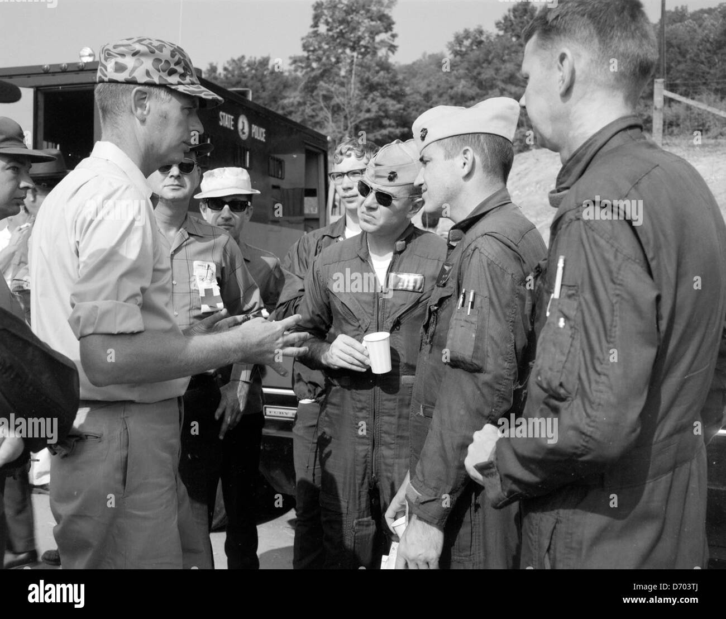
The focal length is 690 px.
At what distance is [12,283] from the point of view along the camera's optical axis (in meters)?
4.59

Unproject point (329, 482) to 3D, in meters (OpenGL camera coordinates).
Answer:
(-0.16, -0.81, -3.21)

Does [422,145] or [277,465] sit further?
[277,465]

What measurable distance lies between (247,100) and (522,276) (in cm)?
495

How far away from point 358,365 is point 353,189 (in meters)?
2.04

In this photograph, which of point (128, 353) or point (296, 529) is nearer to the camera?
point (128, 353)

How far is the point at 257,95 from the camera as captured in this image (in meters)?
55.8

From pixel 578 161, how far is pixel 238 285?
2402 millimetres

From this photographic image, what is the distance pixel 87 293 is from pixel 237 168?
2808 millimetres

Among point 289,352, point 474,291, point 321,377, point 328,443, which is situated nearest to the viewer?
point 474,291

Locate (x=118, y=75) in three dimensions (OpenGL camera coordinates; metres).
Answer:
(-0.77, 0.74, -2.18)

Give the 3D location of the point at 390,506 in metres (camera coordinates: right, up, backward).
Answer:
(0.10, -0.74, -2.57)

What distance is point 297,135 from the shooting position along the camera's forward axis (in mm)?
7570

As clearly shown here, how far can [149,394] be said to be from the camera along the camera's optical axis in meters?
2.15

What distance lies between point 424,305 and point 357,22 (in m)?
46.5

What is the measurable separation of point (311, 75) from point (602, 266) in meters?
45.6

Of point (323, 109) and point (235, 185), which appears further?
point (323, 109)

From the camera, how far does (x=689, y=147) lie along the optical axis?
1875 centimetres

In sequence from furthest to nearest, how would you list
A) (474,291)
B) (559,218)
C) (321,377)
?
(321,377), (474,291), (559,218)

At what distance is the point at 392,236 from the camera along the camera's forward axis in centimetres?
344

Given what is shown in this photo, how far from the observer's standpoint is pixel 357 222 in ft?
15.2

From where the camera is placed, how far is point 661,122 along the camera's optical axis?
16.3 m
